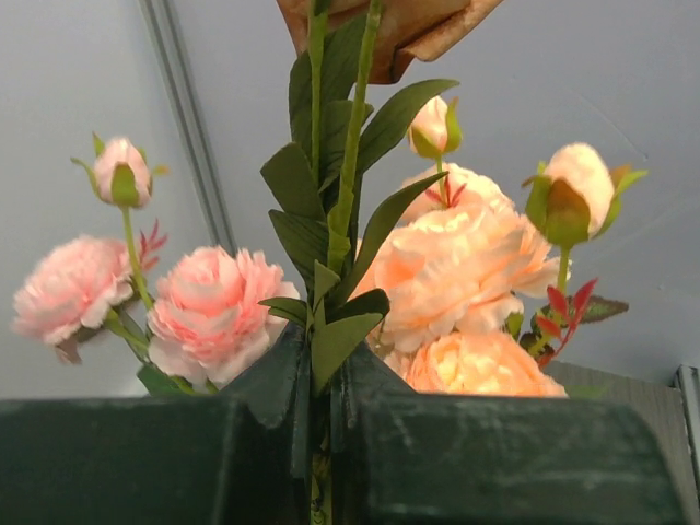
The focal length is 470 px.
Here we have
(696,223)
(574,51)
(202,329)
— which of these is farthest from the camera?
(696,223)

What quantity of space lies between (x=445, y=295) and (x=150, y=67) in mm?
597

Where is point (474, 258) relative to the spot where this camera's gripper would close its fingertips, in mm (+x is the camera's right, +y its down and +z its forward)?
(55, -20, 28)

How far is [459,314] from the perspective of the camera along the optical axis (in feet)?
0.57

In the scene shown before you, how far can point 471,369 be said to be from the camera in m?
0.17

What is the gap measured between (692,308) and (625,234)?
13.9 centimetres

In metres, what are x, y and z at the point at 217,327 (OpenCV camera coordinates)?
(-0.061, 0.030, 0.212)

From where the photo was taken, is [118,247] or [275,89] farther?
[275,89]

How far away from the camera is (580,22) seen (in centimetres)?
46.6

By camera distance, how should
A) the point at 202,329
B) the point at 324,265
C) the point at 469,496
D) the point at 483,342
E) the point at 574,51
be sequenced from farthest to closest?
the point at 574,51 > the point at 202,329 > the point at 483,342 > the point at 324,265 > the point at 469,496

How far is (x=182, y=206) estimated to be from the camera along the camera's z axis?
72.5 cm

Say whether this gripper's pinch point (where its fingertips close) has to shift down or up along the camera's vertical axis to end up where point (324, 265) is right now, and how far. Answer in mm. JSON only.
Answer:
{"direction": "up", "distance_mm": 18}

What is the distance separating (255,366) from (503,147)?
531 millimetres

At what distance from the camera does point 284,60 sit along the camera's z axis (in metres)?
0.59

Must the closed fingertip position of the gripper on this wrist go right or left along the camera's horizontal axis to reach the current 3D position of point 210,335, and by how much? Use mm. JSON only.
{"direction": "left", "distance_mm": 54}

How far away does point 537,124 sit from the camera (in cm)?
53.5

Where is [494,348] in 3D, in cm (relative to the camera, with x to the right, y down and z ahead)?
(5.2, 3.1, 17.1)

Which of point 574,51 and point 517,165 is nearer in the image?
point 574,51

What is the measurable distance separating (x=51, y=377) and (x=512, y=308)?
579 mm

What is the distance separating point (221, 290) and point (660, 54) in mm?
479

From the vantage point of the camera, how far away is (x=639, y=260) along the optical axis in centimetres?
59.1

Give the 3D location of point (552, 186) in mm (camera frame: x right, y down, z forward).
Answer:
(64, -24, 152)

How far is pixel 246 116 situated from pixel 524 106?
365mm

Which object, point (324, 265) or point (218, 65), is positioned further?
point (218, 65)

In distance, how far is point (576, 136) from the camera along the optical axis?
0.53m

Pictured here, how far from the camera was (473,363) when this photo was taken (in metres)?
0.17

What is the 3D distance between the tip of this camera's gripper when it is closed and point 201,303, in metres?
0.09
